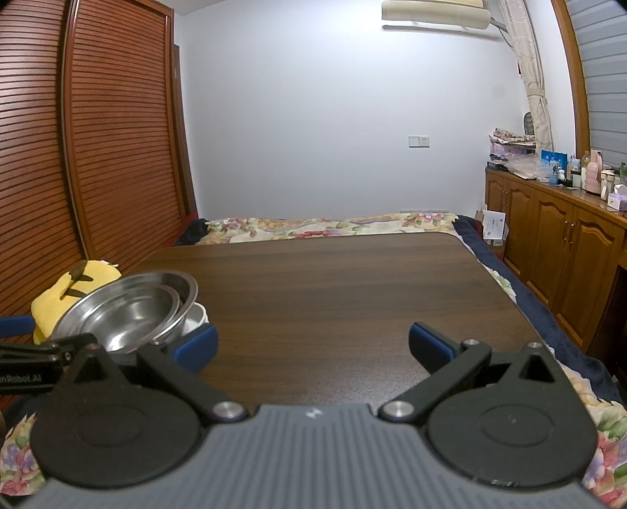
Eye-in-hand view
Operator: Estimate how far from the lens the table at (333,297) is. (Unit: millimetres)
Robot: 355 millimetres
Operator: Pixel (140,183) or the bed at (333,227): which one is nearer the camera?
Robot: pixel (140,183)
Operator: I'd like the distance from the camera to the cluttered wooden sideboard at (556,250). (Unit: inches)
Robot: 42.3 inches
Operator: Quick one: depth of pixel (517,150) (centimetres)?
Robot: 157.1 centimetres
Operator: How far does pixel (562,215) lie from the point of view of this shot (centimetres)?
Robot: 100.4 centimetres
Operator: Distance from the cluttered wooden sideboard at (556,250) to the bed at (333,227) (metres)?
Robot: 1.190 metres
